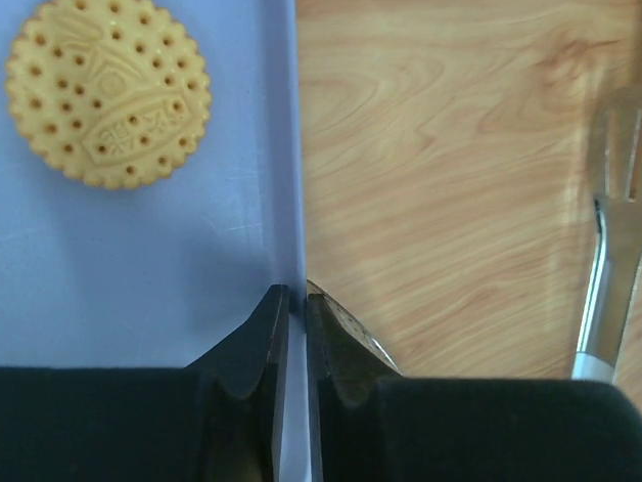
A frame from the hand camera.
Would lining up on the tray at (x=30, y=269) mean heading right?
A) Yes
B) No
B
From this vantage point, how far off is the tray?
A) 7.5 cm
B) 11.7 cm
C) 4.8 cm
D) 18.2 cm
B
